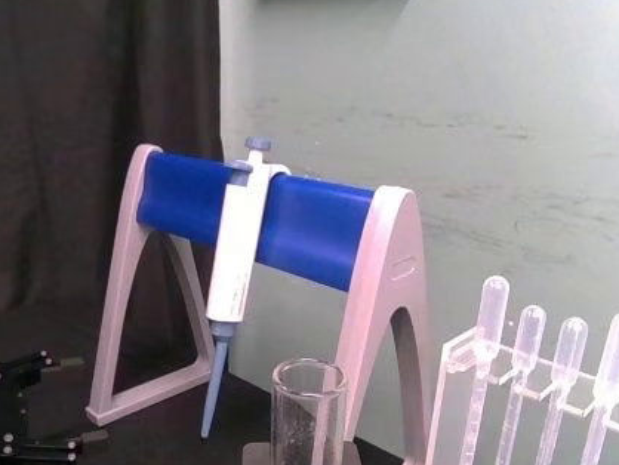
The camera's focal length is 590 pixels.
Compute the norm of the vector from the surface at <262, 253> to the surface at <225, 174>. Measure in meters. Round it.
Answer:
0.08 meters
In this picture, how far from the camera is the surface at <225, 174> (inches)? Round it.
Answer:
19 inches
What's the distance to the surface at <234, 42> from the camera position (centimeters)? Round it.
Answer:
96 centimeters
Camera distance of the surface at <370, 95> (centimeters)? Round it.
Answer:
84 centimeters
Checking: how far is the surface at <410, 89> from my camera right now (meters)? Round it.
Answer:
0.80 meters
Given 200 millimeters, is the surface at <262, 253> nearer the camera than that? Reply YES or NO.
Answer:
NO
